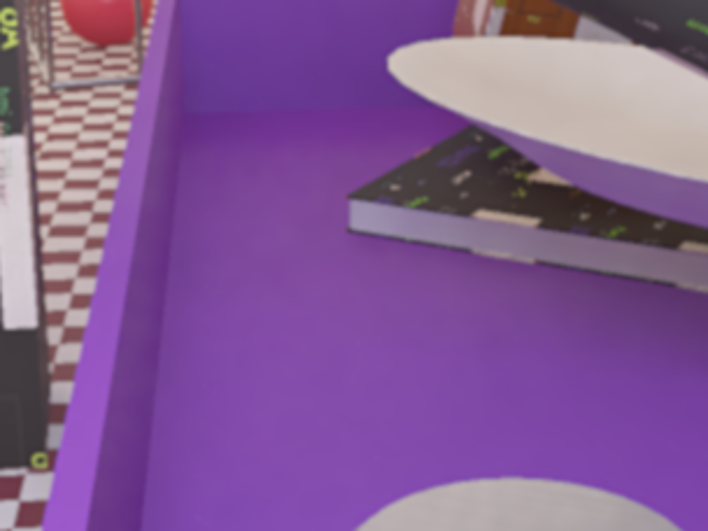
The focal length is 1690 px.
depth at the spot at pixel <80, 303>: 0.62 metres
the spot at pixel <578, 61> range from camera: 0.64 metres
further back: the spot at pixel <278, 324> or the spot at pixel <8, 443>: The spot at pixel <278, 324>
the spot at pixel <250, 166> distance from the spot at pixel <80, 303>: 0.17 metres
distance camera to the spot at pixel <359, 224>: 0.68 metres
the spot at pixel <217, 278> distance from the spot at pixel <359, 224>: 0.07 metres
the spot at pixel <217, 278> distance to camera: 0.64 metres
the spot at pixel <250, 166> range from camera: 0.77 metres
